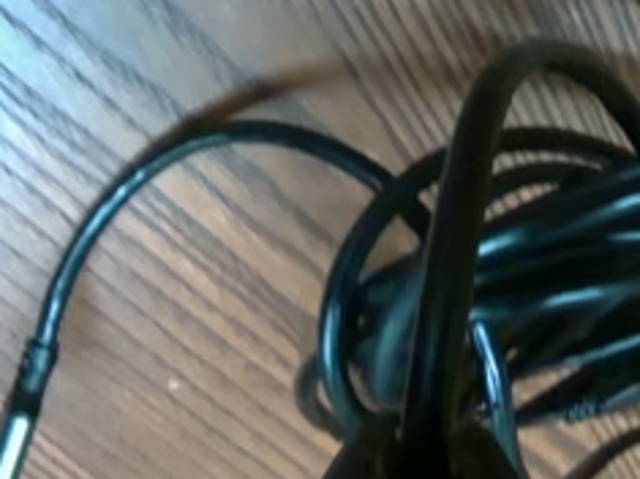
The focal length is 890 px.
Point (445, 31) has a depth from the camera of 169 millimetres.
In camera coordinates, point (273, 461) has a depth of 251 millimetres.
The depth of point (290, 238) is 202 millimetres.
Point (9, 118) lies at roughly 183 millimetres from the camera.
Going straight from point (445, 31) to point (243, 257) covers 71 millimetres.
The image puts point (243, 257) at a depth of 205 millimetres.
